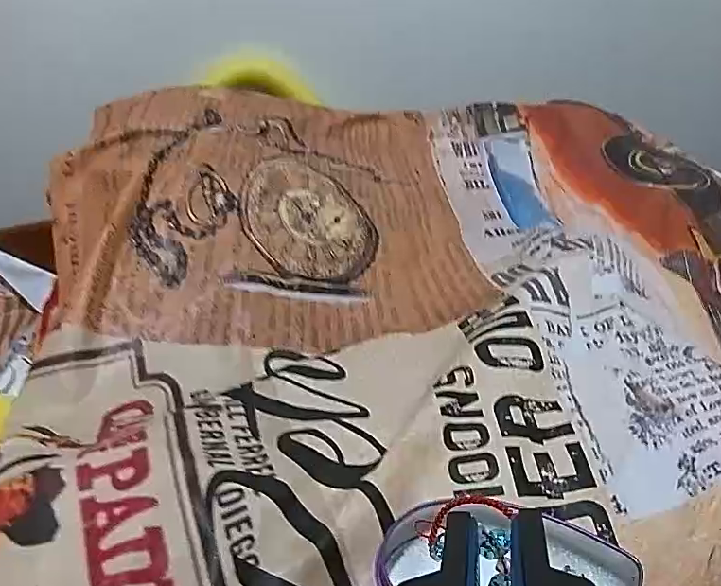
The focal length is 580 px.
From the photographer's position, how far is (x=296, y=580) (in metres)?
0.209

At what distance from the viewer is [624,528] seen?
0.754 ft

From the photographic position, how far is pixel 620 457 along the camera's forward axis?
25.9 cm

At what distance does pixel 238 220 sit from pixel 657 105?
1.368m

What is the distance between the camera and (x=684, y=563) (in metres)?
0.202

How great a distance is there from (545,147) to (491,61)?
0.735 metres

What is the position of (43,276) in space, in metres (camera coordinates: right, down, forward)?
(-0.447, -0.039, 0.729)

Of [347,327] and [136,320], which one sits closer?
[136,320]

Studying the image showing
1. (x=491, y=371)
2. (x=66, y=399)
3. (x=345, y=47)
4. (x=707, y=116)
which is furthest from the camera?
(x=707, y=116)

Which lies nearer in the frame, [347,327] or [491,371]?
[491,371]

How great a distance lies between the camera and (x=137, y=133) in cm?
48.4

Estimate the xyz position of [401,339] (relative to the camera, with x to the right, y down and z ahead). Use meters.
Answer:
(0.029, 0.033, 0.412)

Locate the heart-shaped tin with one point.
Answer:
(583,569)

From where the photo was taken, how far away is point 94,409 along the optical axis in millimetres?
360

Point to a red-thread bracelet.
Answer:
(497, 548)

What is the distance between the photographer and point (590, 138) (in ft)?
2.181

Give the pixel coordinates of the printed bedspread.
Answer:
(308, 359)

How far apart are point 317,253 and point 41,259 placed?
48.8 cm

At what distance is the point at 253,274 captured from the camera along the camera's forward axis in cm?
44.7

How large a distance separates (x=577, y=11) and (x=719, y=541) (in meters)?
1.356
